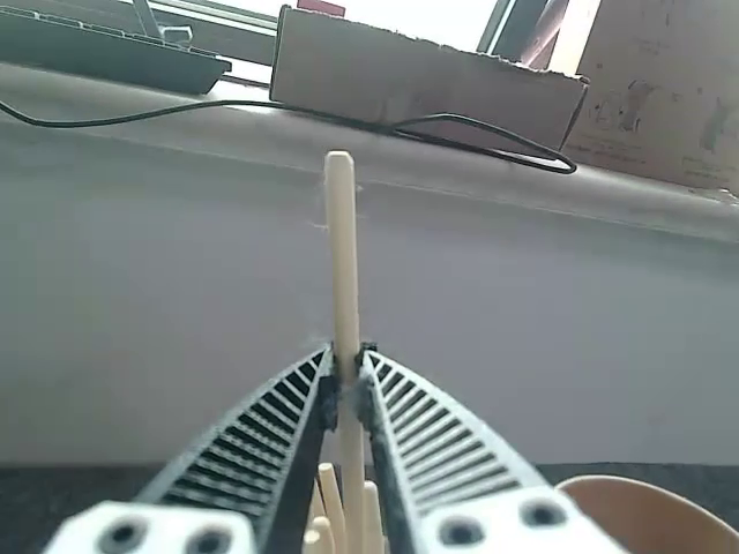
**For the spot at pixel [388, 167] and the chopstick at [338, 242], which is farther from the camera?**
The spot at pixel [388, 167].

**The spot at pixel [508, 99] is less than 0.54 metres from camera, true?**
Yes.

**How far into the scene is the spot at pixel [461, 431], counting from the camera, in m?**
0.095 metres.

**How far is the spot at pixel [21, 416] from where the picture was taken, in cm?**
35.5 centimetres.

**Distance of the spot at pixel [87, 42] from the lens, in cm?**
26.5 centimetres.

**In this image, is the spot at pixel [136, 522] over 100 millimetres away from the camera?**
No.

